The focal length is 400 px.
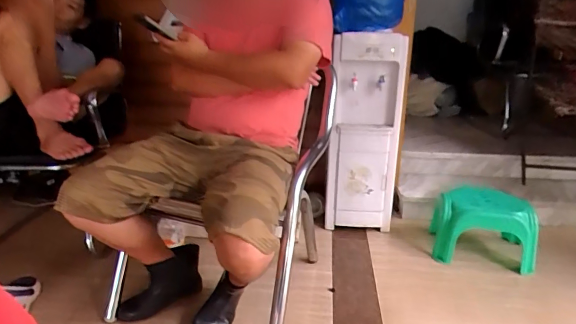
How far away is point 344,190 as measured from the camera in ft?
5.66

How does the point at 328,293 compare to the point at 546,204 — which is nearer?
the point at 328,293

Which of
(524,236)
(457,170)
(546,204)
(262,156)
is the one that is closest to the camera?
(262,156)

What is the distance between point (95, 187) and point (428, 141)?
193.4 cm

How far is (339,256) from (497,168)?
1.23 meters

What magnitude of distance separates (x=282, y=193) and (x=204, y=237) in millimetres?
811

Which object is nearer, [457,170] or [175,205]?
[175,205]

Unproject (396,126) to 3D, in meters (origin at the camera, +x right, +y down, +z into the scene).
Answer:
(0.449, -0.146, 1.669)

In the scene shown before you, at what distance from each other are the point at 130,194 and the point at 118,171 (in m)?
0.07

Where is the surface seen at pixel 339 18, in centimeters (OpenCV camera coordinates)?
(18.5, -51.5, 144.3)

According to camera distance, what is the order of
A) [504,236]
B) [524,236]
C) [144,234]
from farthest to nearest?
[504,236] → [524,236] → [144,234]

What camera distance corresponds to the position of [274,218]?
0.88 metres

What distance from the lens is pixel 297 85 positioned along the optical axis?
1.06 m

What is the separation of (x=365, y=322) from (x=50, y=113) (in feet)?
3.75

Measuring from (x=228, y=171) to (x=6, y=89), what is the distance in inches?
32.99

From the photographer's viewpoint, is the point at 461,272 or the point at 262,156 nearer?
the point at 262,156

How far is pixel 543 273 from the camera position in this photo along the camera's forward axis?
1.58m

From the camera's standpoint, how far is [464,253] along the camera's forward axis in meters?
1.69

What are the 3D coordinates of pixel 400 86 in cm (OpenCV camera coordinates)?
(48.4, -32.7, 173.7)

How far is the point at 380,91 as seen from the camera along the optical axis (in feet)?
5.61

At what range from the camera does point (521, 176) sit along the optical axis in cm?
224.5

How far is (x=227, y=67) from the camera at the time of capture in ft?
3.27

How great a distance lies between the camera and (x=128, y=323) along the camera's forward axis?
1193 millimetres
